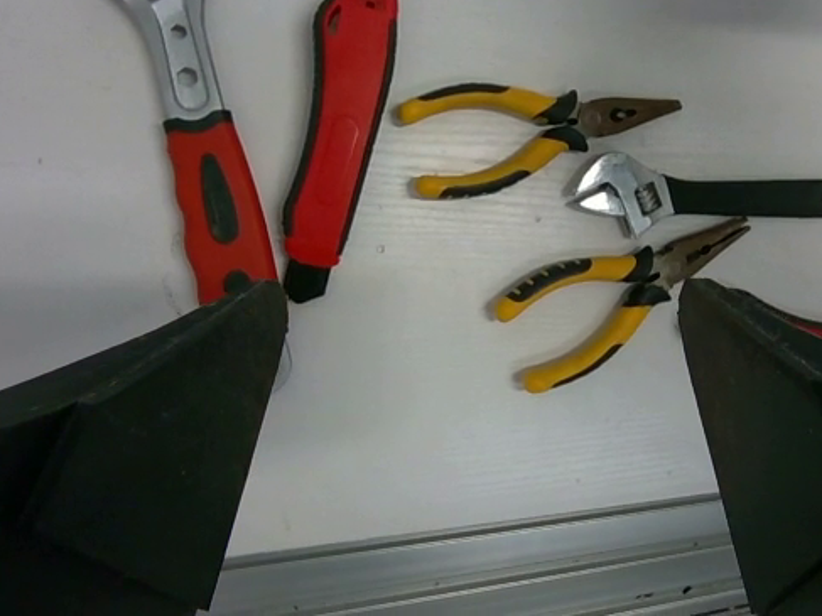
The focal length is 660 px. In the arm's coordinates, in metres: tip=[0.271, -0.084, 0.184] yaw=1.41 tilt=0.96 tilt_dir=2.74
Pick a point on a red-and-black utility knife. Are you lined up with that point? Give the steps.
Red-and-black utility knife: at (356, 16)
Where the gripper would land if it went straight down: (378, 266)
Offset right in the image ≈ -0.013 m
Offset up in the image ≈ 0.117 m
Image right, in the arm's axes = (cos(yaw), sin(yaw)) = (cos(1.41), sin(1.41)) = (0.160, 0.987)
Image up, in the arm's axes = (-sin(yaw), cos(yaw)) = (-0.987, 0.160)
Move = offset right * image right + offset up * image up = -0.013 * (0.160, 0.987) + 0.117 * (-0.987, 0.160) = (-0.118, 0.006) m
New position = tip + move = (0.271, -0.084) + (-0.118, 0.006) = (0.153, -0.078) m
Distance to move = sqrt((-0.118)^2 + 0.006^2) = 0.118 m
Lined up (within 0.02 m)? 0.118 >= 0.02, so no
